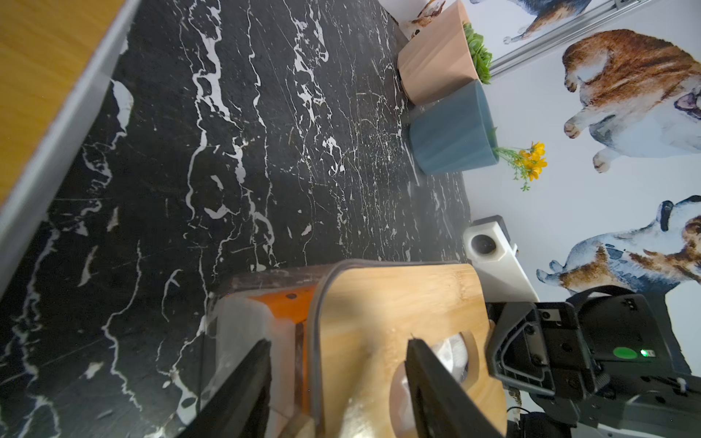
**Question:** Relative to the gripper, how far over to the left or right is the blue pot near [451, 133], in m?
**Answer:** 0.174 to the right

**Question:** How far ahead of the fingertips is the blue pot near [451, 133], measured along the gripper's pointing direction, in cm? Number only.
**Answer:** 34.2

